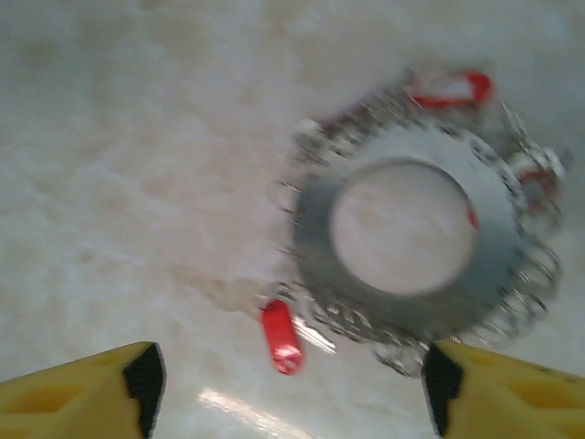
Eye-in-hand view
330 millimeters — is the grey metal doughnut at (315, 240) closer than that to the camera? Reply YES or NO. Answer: YES
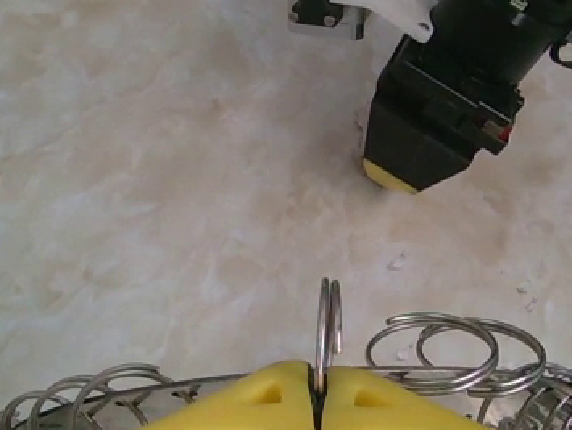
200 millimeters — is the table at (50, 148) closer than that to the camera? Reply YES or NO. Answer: NO
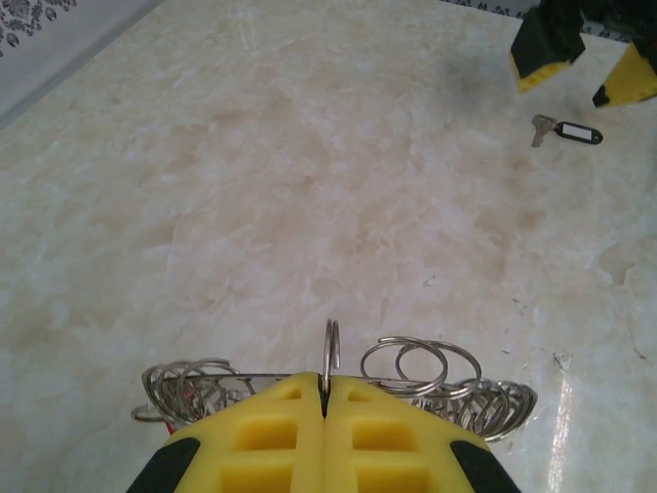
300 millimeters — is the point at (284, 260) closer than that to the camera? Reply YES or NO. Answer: NO
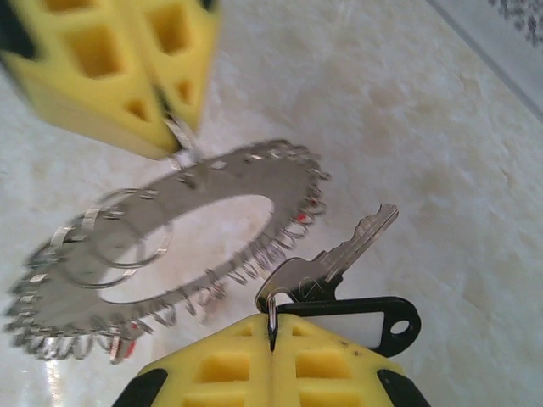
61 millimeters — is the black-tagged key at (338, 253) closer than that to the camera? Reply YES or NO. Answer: NO
